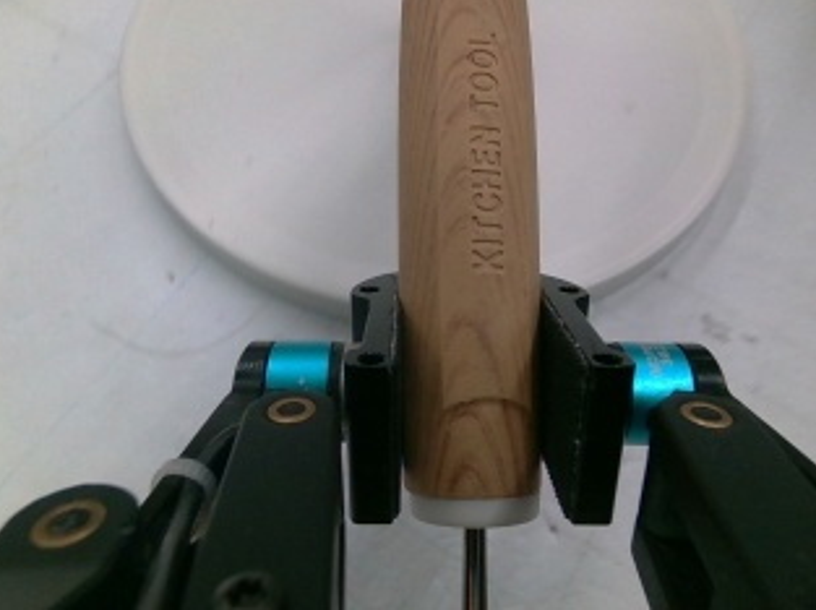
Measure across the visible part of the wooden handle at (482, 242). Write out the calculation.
Actual span ~ 2.0 cm
Edges: (400, 242), (535, 242)
Span in pixels = 535 - 400 = 135 px
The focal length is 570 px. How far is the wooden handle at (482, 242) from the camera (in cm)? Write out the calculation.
Distance from the camera = focal length * actual span / span in pixels = 570 * 2.0 / 135 = 8.4 cm
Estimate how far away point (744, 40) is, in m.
0.21
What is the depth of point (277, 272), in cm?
15.2
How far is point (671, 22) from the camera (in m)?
0.19
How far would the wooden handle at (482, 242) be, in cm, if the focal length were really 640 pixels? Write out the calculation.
Distance from the camera = focal length * actual span / span in pixels = 640 * 2.0 / 135 = 9.5 cm
